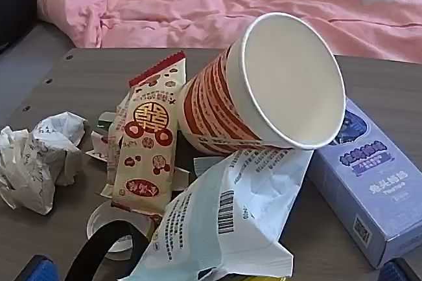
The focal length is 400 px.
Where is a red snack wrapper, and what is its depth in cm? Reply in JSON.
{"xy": [147, 137], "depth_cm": 22.8}
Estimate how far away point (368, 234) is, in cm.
18.9
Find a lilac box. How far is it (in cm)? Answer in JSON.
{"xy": [381, 195], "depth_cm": 18.9}
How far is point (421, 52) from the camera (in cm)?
47.7
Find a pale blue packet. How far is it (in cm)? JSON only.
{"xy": [225, 220], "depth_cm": 16.2}
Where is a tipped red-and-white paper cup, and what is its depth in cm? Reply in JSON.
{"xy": [271, 94], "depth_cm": 20.7}
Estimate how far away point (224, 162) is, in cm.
19.2
